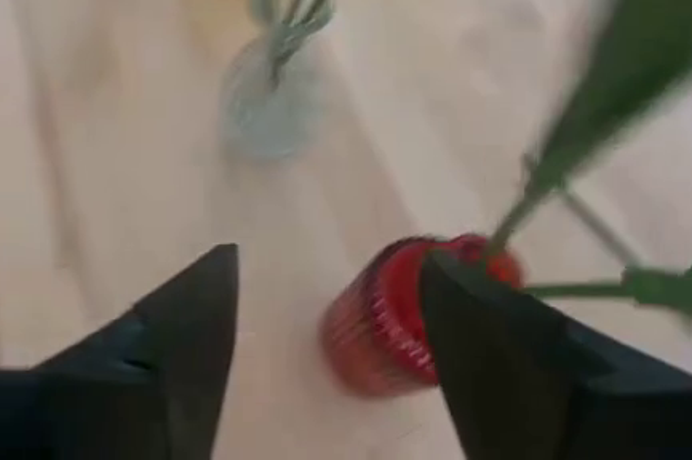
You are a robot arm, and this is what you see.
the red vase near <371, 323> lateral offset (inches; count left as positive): -0.9
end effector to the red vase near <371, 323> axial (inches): 2.6
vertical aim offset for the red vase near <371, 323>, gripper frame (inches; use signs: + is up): -2.6
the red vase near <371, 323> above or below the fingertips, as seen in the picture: below
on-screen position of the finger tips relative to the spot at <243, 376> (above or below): above
